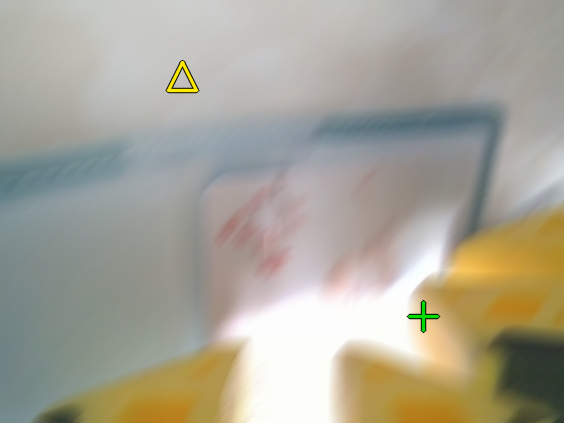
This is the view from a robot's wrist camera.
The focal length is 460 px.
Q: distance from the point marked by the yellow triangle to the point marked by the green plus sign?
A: 7.6 centimetres.
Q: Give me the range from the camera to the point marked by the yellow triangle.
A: 8.5 centimetres.
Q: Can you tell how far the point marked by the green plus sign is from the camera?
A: 10.8 centimetres.
